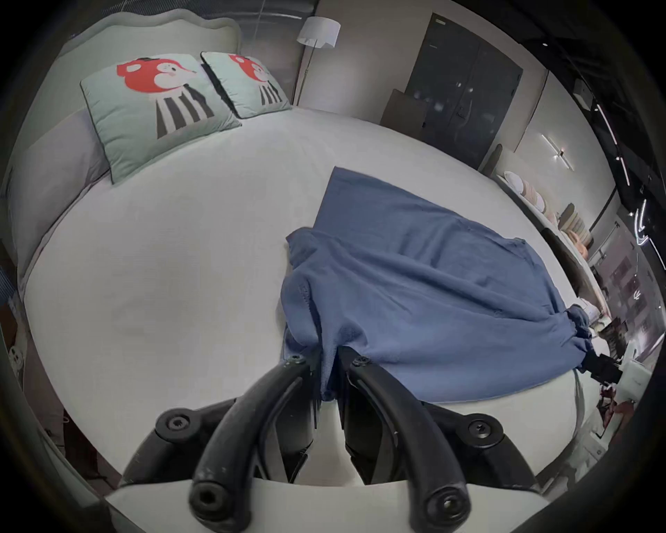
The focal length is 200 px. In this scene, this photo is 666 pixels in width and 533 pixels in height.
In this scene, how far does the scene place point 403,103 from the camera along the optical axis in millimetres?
1321

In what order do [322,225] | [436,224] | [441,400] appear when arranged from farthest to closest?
[436,224] > [322,225] > [441,400]

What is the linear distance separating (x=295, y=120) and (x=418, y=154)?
497mm

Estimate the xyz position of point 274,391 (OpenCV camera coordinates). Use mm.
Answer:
(-23, 49, 64)

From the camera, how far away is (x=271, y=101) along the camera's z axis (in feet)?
2.100

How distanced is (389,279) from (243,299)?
0.132 metres

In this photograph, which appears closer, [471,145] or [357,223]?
[357,223]

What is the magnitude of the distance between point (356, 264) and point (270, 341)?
0.328ft

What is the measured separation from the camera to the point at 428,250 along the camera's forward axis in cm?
24.1

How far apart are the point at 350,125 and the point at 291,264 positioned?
0.860 m

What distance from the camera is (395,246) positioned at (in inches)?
9.04

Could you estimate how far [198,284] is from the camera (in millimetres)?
154

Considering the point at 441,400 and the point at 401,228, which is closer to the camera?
the point at 441,400

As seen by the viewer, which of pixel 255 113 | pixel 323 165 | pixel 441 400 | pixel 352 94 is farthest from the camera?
pixel 352 94

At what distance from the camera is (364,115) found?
204.2cm

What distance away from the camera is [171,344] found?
11.5cm

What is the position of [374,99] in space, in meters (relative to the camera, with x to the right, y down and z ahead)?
(0.514, -2.096, 1.866)

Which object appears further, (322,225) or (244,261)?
(322,225)

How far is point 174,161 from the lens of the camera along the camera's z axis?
0.272m

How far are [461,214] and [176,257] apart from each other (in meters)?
0.497

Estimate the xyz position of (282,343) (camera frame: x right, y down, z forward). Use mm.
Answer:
(-39, 59, 140)

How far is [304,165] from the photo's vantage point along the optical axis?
33.0 cm

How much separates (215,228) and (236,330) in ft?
0.408
